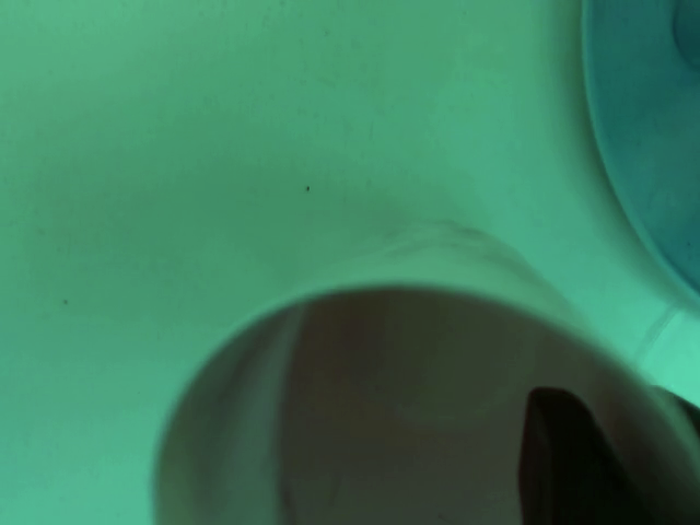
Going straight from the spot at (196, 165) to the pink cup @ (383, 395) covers 86 mm.
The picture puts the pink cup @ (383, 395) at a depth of 187 mm.
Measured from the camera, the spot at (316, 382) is 178 mm away.
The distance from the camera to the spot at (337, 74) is 196 mm.
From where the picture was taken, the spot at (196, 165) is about 193 mm away.
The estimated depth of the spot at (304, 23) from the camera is 194 mm.
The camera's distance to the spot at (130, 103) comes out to 189 mm.
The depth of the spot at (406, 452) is 176 mm.
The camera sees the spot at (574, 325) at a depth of 199 mm.
